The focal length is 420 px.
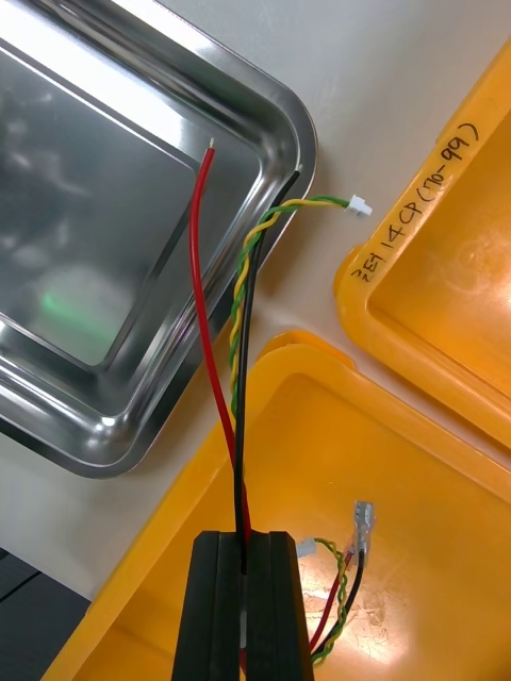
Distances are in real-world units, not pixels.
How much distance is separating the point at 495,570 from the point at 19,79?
1.459 feet

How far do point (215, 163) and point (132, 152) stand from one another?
0.050m

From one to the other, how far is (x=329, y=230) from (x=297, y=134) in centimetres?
6.0

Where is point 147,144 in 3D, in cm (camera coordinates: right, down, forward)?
(-5.8, -11.5, 24.6)

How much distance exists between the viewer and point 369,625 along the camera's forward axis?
31.3 centimetres

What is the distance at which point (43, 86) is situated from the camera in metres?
0.243

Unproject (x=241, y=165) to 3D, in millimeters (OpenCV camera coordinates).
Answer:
(-3, -102, 245)

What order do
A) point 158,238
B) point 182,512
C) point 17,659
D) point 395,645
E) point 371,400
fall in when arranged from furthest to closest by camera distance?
point 17,659 → point 395,645 → point 158,238 → point 182,512 → point 371,400

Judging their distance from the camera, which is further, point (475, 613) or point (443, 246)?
point (475, 613)

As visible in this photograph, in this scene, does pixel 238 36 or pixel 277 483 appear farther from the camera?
pixel 277 483

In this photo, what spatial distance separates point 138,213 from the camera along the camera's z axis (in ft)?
0.840

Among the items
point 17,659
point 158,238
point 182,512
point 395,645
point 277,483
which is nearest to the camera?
point 182,512

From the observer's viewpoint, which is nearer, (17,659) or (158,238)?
(158,238)

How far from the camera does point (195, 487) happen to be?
22.3 centimetres

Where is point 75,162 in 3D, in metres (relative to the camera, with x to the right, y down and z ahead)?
(-0.103, -0.108, 0.252)

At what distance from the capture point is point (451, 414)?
23.2cm

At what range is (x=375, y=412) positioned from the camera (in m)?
0.205

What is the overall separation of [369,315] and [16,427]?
0.226 metres

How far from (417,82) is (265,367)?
7.04 inches

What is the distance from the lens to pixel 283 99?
208 mm

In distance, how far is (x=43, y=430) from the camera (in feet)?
0.888

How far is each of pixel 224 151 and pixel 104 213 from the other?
0.082 meters

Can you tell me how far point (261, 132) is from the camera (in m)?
0.234
